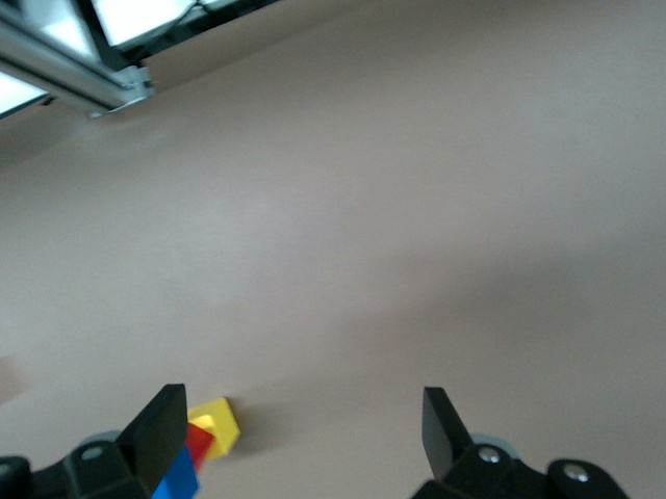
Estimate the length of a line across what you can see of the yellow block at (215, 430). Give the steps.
Physical size ≈ 6.2 cm
Edge pixels: (205, 403), (225, 454)
Size in pixels = √((225 − 205)² + (454 − 403)²) = 55 px
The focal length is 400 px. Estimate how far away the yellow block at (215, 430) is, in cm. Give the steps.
Depth = focal length × physical size ÷ size in pixels = 400 × 6.2 ÷ 55 = 45.1 cm
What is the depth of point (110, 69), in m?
0.44
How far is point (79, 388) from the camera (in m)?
0.50
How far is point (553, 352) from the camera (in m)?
0.45
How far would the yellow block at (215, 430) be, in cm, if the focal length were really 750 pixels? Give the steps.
Depth = focal length × physical size ÷ size in pixels = 750 × 6.2 ÷ 55 = 84.5 cm
